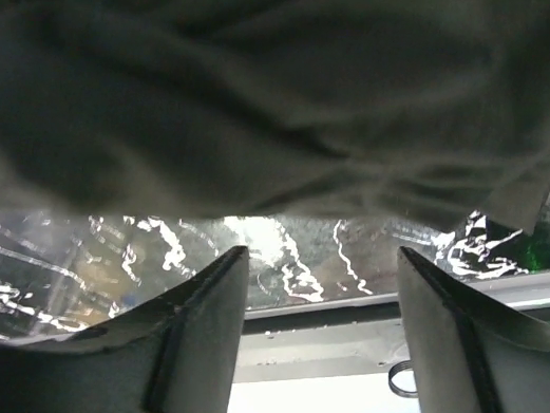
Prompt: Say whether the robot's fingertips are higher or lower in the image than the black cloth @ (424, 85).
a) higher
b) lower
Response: b

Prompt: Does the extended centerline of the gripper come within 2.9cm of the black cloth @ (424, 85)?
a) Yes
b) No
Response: b

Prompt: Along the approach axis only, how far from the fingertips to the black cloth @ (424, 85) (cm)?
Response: 0.7cm

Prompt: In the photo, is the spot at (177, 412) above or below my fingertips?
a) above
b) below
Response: b

